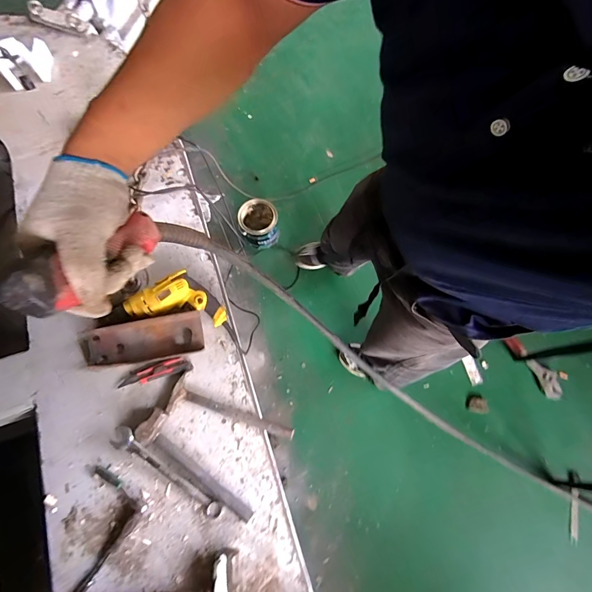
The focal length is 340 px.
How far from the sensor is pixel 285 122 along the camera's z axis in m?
1.606

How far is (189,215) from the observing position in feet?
3.238

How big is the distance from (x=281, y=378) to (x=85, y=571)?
30.40 inches

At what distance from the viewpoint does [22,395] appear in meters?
0.824

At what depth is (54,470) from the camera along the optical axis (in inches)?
30.62

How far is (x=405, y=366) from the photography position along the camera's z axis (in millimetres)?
851

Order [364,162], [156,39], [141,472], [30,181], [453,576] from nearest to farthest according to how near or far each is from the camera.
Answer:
[156,39]
[141,472]
[30,181]
[453,576]
[364,162]

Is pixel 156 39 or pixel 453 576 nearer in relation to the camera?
pixel 156 39

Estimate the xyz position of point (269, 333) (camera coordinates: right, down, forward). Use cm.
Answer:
(-10.9, 15.6, 142.1)

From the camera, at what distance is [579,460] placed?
1.214 metres

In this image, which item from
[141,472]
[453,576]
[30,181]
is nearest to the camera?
[141,472]

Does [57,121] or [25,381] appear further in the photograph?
[57,121]

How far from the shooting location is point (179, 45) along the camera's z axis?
0.317 meters

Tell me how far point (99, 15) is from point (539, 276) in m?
1.662

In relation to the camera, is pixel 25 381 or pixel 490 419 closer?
pixel 25 381

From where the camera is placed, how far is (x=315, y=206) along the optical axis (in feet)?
5.256

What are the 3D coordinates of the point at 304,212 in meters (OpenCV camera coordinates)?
(0.039, -0.386, 1.594)

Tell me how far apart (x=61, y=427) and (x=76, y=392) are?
0.083m

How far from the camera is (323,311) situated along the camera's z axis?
146.4 cm

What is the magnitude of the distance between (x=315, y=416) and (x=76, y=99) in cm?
135.9

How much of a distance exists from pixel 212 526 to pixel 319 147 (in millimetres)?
1566

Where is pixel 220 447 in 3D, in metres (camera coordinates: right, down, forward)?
(-0.174, 0.351, 0.798)

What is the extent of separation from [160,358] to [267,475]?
375mm
